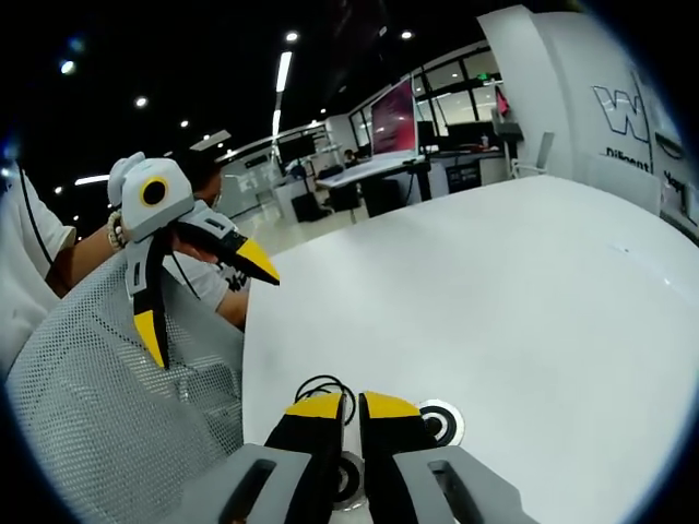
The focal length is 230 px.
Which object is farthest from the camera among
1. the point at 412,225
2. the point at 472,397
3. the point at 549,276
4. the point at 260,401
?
the point at 412,225

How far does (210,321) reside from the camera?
0.803 feet

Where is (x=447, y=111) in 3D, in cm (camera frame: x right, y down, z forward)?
(147.4, -255.5, 272.2)

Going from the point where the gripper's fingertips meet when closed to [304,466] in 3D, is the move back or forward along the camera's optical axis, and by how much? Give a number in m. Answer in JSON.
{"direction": "back", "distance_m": 0.080}

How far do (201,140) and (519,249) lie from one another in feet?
15.854

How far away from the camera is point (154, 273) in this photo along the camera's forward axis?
0.510 feet

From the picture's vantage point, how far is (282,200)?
322.1 centimetres

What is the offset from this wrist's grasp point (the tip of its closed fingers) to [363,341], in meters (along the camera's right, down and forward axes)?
(0.006, 0.001, 0.090)

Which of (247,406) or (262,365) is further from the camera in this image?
(262,365)

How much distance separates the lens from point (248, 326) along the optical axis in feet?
0.926

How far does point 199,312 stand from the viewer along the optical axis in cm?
23.7

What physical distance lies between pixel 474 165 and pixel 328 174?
5.324ft

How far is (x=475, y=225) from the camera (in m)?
0.362

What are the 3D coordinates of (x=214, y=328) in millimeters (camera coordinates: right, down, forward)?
(-170, 65, 244)

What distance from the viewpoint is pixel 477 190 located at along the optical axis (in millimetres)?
548

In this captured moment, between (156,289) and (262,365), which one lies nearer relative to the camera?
(156,289)

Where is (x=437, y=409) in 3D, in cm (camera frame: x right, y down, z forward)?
(5.3, 8.5, 12.1)

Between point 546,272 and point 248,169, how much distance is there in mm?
4800

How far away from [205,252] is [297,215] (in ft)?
10.611

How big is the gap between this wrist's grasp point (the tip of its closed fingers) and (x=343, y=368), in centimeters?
7.1

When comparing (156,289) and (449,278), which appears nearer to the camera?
(156,289)

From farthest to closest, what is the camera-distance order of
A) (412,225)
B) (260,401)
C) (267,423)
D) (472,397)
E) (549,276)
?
1. (412,225)
2. (549,276)
3. (260,401)
4. (267,423)
5. (472,397)

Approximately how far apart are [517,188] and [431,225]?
37.5 centimetres

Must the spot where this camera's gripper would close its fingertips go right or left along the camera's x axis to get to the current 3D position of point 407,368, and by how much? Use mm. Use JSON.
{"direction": "right", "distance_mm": 41}

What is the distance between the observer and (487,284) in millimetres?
230

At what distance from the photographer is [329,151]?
3.777 m

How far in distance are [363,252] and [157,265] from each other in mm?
300
